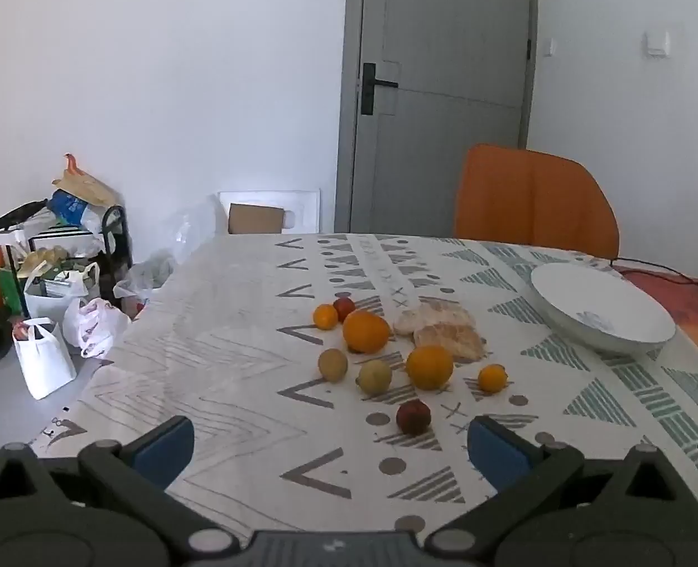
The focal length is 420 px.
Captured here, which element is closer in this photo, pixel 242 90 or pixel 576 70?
pixel 576 70

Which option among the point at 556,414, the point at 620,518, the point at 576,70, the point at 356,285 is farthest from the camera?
the point at 576,70

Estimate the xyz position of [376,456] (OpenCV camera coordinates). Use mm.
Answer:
(19, 117, 263)

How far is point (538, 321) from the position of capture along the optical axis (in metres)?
0.452

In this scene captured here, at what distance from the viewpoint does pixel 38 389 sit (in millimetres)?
1187

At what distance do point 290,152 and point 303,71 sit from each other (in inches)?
14.54

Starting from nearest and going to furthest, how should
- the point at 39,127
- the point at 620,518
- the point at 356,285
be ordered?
the point at 620,518 → the point at 356,285 → the point at 39,127

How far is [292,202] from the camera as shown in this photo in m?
1.822

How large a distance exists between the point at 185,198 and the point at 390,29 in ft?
3.893

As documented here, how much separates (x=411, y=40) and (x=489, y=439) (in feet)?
6.086

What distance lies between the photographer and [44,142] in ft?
5.110

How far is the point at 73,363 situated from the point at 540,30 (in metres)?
2.505

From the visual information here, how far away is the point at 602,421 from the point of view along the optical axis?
299mm

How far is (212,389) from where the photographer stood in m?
0.313

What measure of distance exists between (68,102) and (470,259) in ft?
6.382

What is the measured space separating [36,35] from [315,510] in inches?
91.44

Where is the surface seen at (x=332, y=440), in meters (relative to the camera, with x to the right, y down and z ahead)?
(-0.011, 0.109, 0.275)

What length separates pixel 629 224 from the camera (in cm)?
114.2

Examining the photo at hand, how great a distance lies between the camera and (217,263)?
0.549 meters

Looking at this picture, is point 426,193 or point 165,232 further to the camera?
point 426,193

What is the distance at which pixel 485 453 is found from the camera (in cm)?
11.7

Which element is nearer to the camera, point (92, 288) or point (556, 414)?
point (556, 414)

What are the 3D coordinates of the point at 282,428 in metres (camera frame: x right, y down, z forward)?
(-0.047, 0.103, 0.281)
